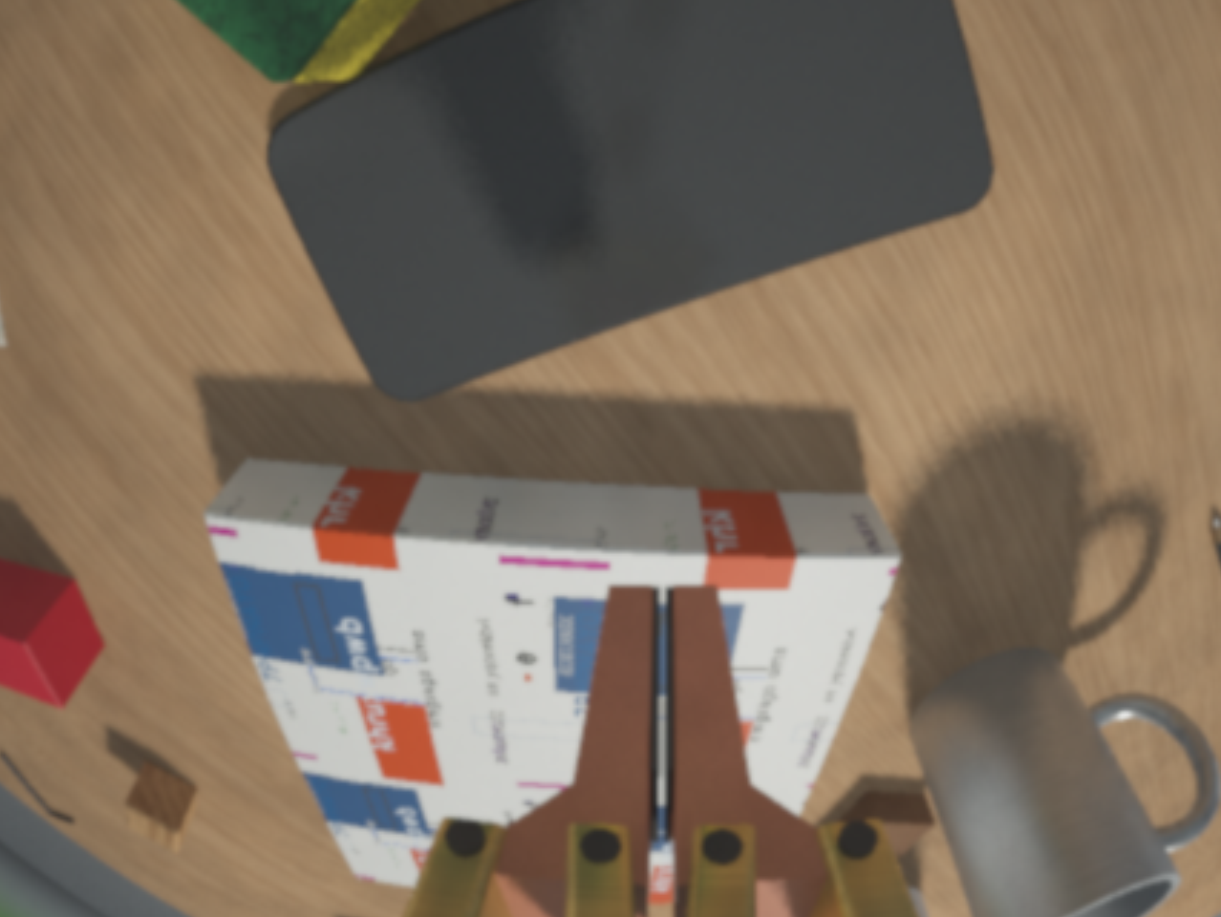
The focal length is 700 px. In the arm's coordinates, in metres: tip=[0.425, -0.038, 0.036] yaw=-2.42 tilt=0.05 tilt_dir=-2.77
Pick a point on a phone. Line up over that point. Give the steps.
Phone: at (637, 141)
Spot straight below the gripper: (650, 437)
Offset right in the image ≈ -0.003 m
Offset up in the image ≈ 0.073 m
Image right, in the arm's axes = (cos(yaw), sin(yaw)) = (cos(-2.42), sin(-2.42)) = (-0.751, -0.661)
Image up, in the arm's axes = (-sin(yaw), cos(yaw)) = (0.661, -0.751)
Move = offset right · image right + offset up · image up = -0.003 · (-0.751, -0.661) + 0.073 · (0.661, -0.751) = (0.051, -0.053) m
New position = tip + move = (0.425, -0.038) + (0.051, -0.053) = (0.476, -0.091) m
Length of the move = √(0.051² + (-0.053)²) = 0.074 m
Lined up before the move (within 0.02 m)? 0.074 ≥ 0.02, so no
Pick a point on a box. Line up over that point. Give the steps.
Box: at (494, 631)
Spot straight below the gripper: (650, 437)
Offset right in the image ≈ -0.040 m
Offset up in the image ≈ -0.039 m
Image right, in the arm's axes = (cos(yaw), sin(yaw)) = (cos(-2.42), sin(-2.42)) = (-0.751, -0.661)
Image up, in the arm's axes = (-sin(yaw), cos(yaw)) = (0.661, -0.751)
Move = offset right · image right + offset up · image up = -0.040 · (-0.751, -0.661) + (-0.039) · (0.661, -0.751) = (0.004, 0.056) m
New position = tip + move = (0.425, -0.038) + (0.004, 0.056) = (0.429, 0.018) m
Length of the move = √(0.004² + 0.056²) = 0.056 m
Lined up before the move (within 0.02 m)? 0.056 ≥ 0.02, so no
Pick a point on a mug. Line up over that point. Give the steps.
Mug: at (1050, 806)
Spot straight below the gripper: (650, 437)
Offset right in the image ≈ 0.117 m
Offset up in the image ≈ -0.094 m
Image right, in the arm's axes = (cos(yaw), sin(yaw)) = (cos(-2.42), sin(-2.42)) = (-0.751, -0.661)
Image up, in the arm's axes = (-sin(yaw), cos(yaw)) = (0.661, -0.751)
Move = offset right · image right + offset up · image up = 0.117 · (-0.751, -0.661) + (-0.094) · (0.661, -0.751) = (-0.150, -0.007) m
New position = tip + move = (0.425, -0.038) + (-0.150, -0.007) = (0.275, -0.045) m
Length of the move = √((-0.150)² + (-0.007)²) = 0.150 m
Lined up before the move (within 0.02 m)? 0.150 ≥ 0.02, so no
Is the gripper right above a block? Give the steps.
Block: at (27, 629)
Spot straight below the gripper: (650, 437)
Offset right in the image ≈ -0.219 m
Offset up in the image ≈ -0.056 m
Image right, in the arm's axes = (cos(yaw), sin(yaw)) = (cos(-2.42), sin(-2.42)) = (-0.751, -0.661)
Image up, in the arm's axes = (-sin(yaw), cos(yaw)) = (0.661, -0.751)
Move = offset right · image right + offset up · image up = -0.219 · (-0.751, -0.661) + (-0.056) · (0.661, -0.751) = (0.127, 0.187) m
New position = tip + move = (0.425, -0.038) + (0.127, 0.187) = (0.552, 0.149) m
Length of the move = √(0.127² + 0.187²) = 0.226 m
Lined up (within 0.02 m)? 0.226 ≥ 0.02, so no
